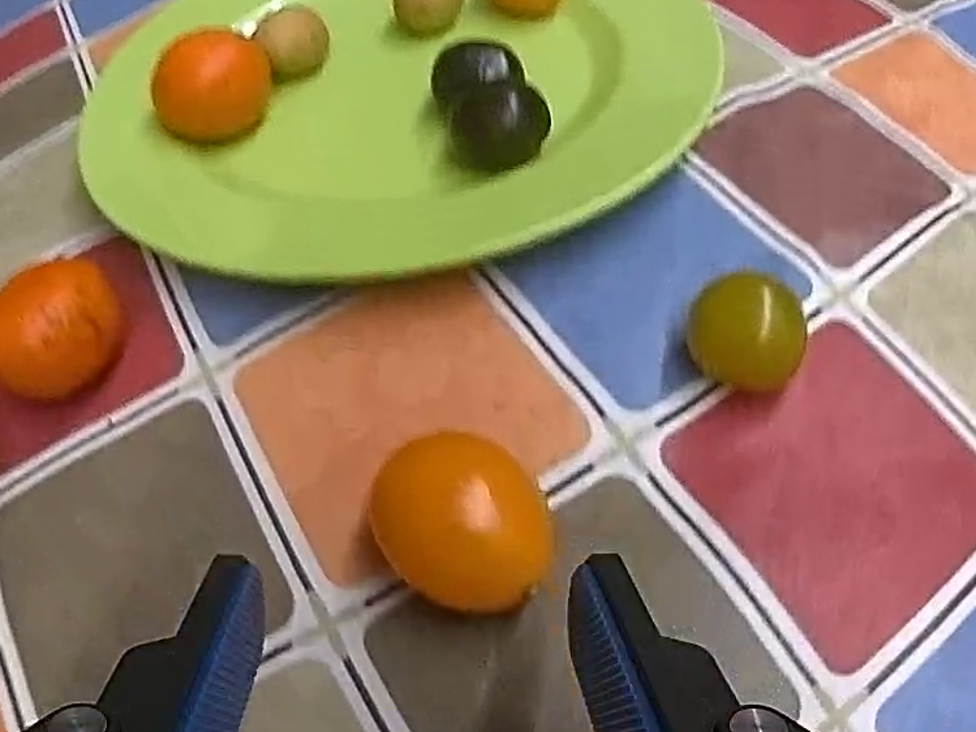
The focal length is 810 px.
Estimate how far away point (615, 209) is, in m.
0.218
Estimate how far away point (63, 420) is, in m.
0.202
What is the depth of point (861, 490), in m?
0.158
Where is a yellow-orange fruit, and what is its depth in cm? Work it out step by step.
Pixel: (464, 522)
Endpoints: (390, 452), (532, 594)
Size in the image = sqrt((532 - 390)^2 + (594 - 452)^2) = 201 px
Actual size: about 3.8 cm
Depth = focal length * actual size / size in the image = 810 * 3.8 / 201 = 15.3 cm
